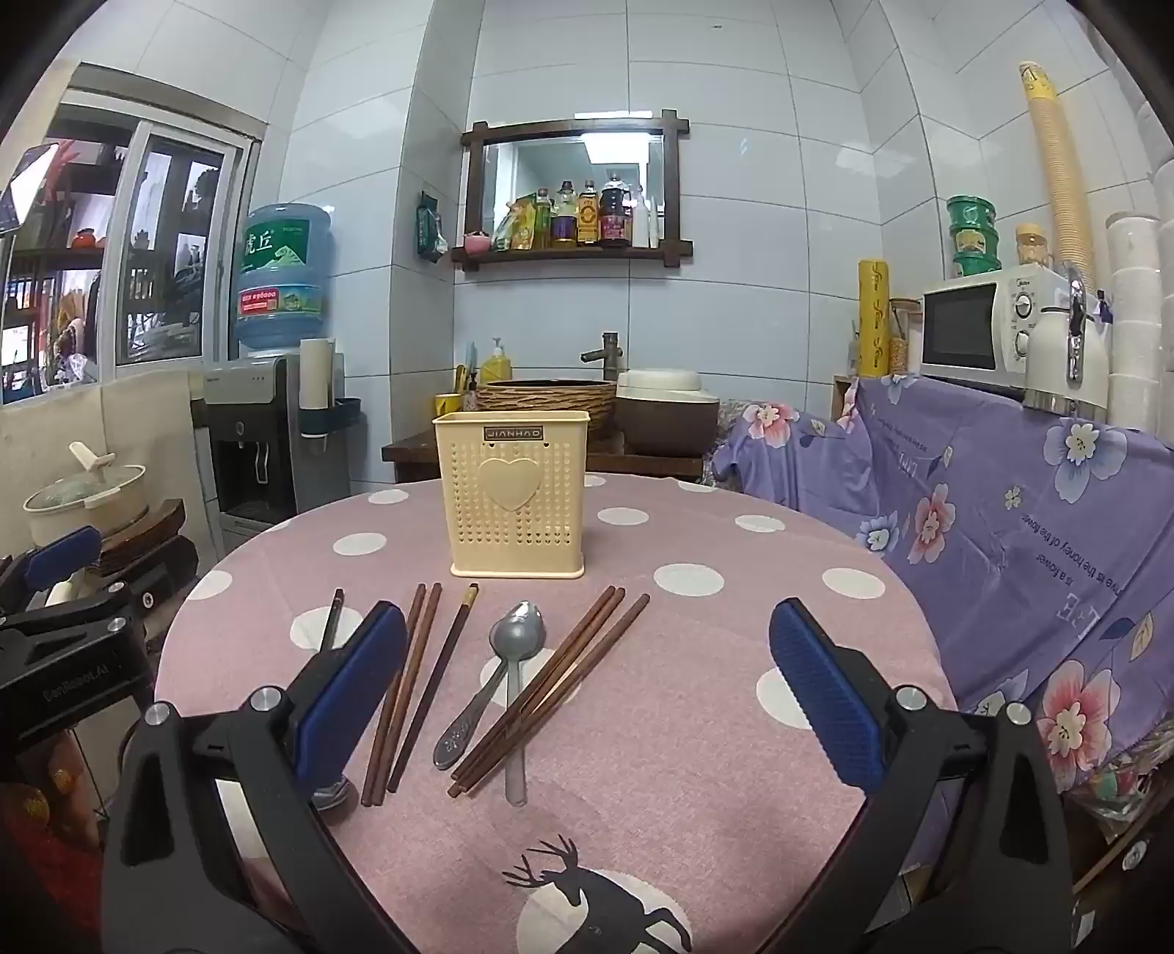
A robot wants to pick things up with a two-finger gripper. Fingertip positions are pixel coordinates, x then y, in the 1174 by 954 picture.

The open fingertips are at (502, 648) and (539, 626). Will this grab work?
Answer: No

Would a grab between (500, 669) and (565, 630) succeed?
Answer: No

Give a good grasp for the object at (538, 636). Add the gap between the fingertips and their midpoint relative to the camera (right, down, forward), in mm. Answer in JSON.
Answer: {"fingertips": [[489, 656], [550, 619]], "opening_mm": 67, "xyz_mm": [-49, 122, 324]}

